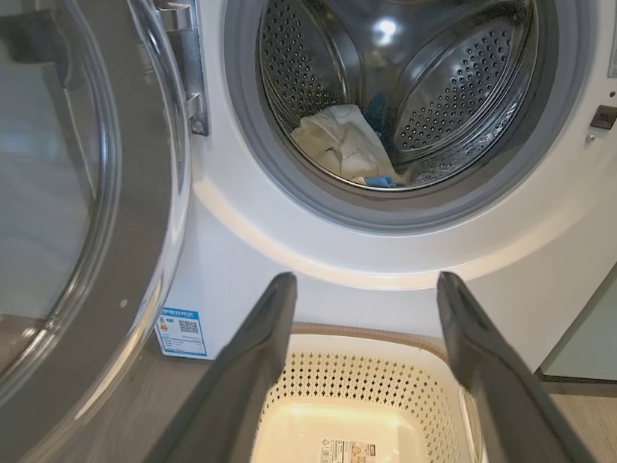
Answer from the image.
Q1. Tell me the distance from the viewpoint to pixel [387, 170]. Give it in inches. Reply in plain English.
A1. Pixel [387, 170] appears at a camera distance of 22.3 in.

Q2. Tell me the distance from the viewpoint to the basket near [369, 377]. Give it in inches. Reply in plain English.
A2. The basket near [369, 377] appears at a camera distance of 21.7 in.

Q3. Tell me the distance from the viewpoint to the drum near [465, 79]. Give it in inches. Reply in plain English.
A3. The drum near [465, 79] appears at a camera distance of 25.6 in.

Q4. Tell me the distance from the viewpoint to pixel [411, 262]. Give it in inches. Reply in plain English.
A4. Pixel [411, 262] appears at a camera distance of 17.8 in.

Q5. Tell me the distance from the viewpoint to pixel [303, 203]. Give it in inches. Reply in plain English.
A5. Pixel [303, 203] appears at a camera distance of 16.9 in.

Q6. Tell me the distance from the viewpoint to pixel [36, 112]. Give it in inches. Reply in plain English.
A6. Pixel [36, 112] appears at a camera distance of 9.5 in.

